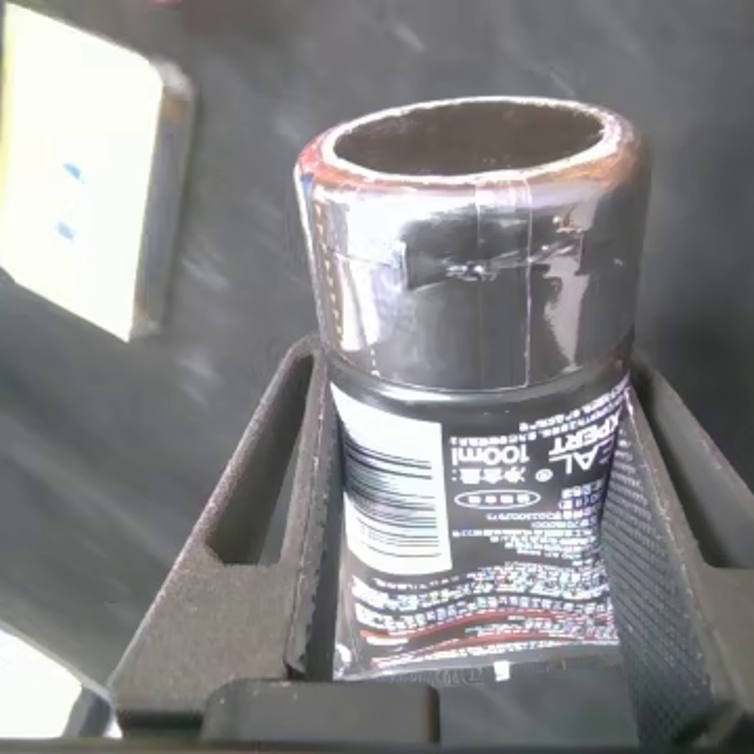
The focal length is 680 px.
I need the width of the dark bottle. Reply in plain English. 4.3 centimetres, roughly.
Actual length of the dark bottle, please. Reply in plain English. Somewhere around 9.7 centimetres.
